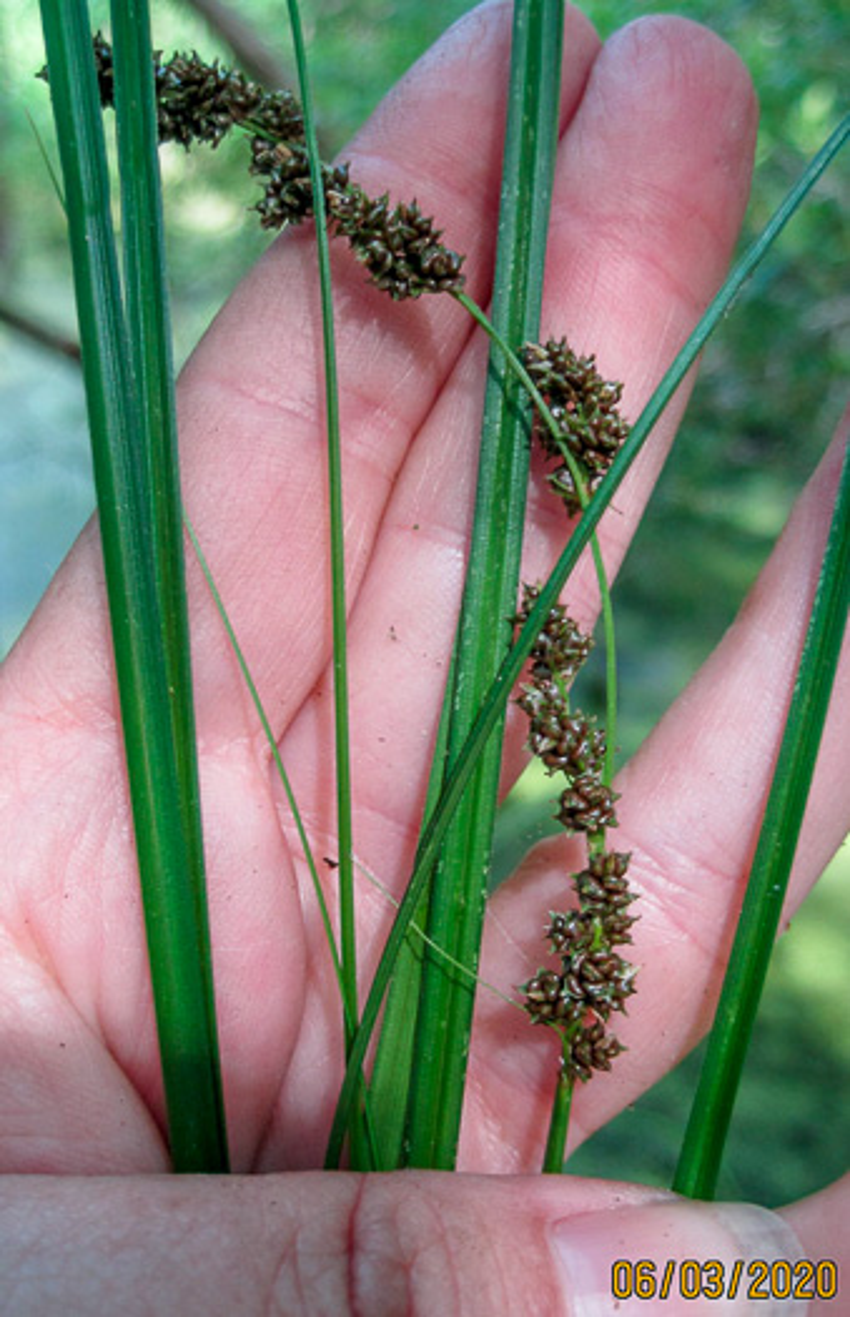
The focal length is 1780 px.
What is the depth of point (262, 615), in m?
0.173
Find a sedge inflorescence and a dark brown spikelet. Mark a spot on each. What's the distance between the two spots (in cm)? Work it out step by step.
Sedge inflorescence: pixel (575, 748), depth: about 15.9 cm
Dark brown spikelet: pixel (289, 174), depth: about 16.3 cm
Difference across the image: about 5.8 cm
Depth difference = 16.3 - 15.9 = 0.4 cm
Straight-line distance = sqrt(difference across the image^2 + depth difference^2) = sqrt(5.8^2 + 0.4^2) = 5.8 cm
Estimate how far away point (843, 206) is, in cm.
22.8
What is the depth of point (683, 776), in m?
0.178
